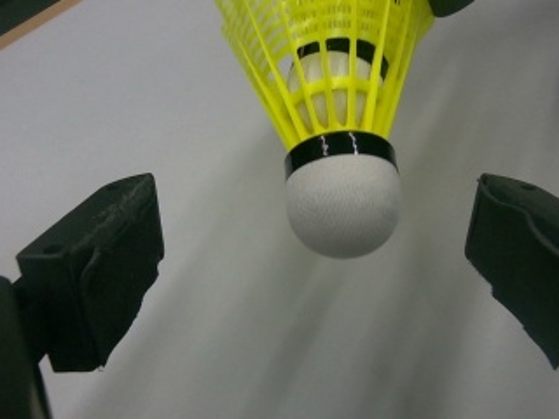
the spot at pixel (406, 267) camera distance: 14.2 cm.
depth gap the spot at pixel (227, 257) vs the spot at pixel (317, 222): 8.2 cm.
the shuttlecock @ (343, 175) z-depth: 7.6 cm.
